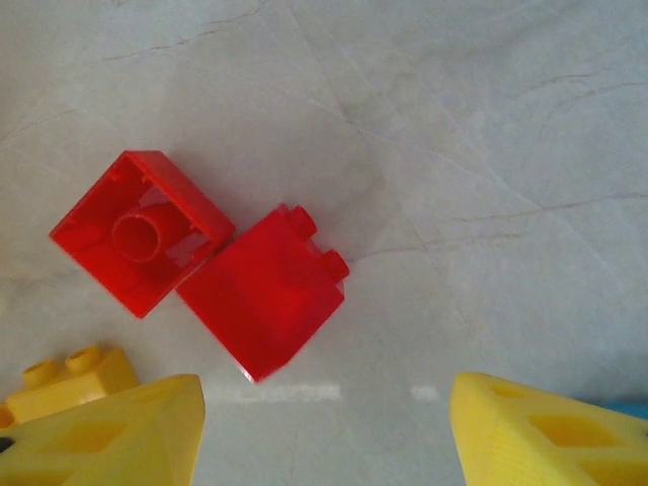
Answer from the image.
What's the distance to the yellow lego at 71,380 from the camera position? Answer in inches. Leave out the unit.
4.7
what's the real distance the yellow lego at 71,380 to the surface at 565,26
Answer in inches. Leave out the unit.
6.9
If I'm looking through this camera, how far away is the counter at 486,152? Answer in inches. Leave out the unit.
4.5
Checking: how far is the surface at 402,31 from my camera right now? Answer in inches. Leave out the unit.
4.3
Estimate the true distance between the counter at 486,152 and the surface at 614,185. Answer in inches. Leave out the unit.
1.6
Could you estimate how far the surface at 519,35 is from the camera? Answer in inches. Leave out the unit.
4.3
From the camera, how far is the surface at 614,185? Answer in inches. Leave out the unit.
4.6
Measure the surface at 402,31 to the surface at 164,302, straight line. Answer in inches. Leave out the unit.
4.3
